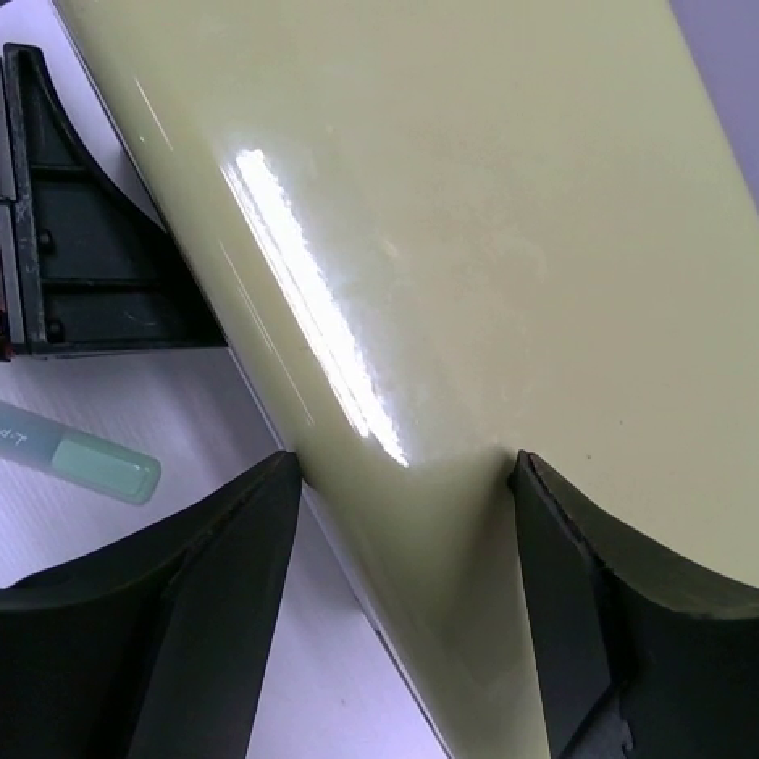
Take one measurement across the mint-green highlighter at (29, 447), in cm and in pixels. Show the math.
Actual size ≈ 2.3 cm
Edge pixels: (24, 464), (41, 417)
Size in pixels = √((41 − 24)² + (464 − 417)²) = 50 px
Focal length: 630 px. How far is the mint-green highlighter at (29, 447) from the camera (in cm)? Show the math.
Depth = focal length × actual size ÷ size in pixels = 630 × 2.3 ÷ 50 = 29.0 cm
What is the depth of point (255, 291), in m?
0.137
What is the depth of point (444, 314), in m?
0.148
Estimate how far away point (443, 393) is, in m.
0.147
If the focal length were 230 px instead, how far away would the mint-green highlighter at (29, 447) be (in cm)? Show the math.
Depth = focal length × actual size ÷ size in pixels = 230 × 2.3 ÷ 50 = 10.6 cm
